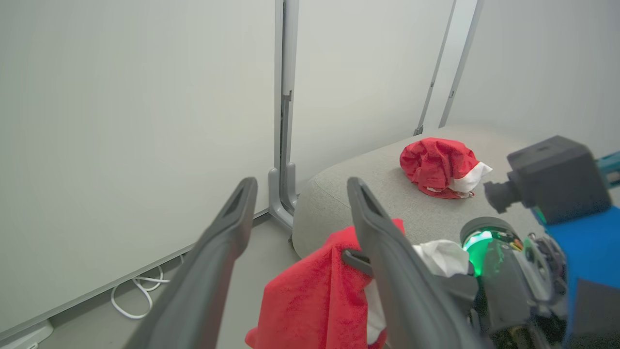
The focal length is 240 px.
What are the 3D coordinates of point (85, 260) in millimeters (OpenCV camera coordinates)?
(-512, 215, 515)

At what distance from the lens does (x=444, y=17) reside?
115.6 centimetres

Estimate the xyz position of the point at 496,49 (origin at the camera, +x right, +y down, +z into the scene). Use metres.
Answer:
(0.876, -0.549, 1.070)

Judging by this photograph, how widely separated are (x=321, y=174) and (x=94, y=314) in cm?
68.4

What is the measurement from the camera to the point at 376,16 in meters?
0.845

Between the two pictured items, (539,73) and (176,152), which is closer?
(176,152)

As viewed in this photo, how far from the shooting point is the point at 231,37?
1.832 ft

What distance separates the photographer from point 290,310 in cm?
17.8

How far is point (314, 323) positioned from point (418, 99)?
4.636ft

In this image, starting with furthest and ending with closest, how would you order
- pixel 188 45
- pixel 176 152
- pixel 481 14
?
pixel 481 14, pixel 176 152, pixel 188 45

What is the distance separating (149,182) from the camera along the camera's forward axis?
554 mm

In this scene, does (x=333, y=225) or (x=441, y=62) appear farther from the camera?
(x=441, y=62)

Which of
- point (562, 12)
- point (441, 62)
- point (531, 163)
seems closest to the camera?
point (531, 163)

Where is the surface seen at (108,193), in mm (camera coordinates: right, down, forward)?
(-439, 59, 502)

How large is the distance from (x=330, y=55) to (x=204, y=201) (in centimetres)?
61.0

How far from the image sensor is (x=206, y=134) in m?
0.607

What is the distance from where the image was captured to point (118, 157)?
19.39 inches

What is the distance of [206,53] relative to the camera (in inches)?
21.01

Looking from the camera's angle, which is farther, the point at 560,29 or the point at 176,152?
the point at 560,29

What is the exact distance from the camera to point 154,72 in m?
0.480

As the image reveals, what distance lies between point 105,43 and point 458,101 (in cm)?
146.8

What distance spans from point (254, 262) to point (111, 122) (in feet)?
1.776

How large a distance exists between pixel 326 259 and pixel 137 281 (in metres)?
0.748
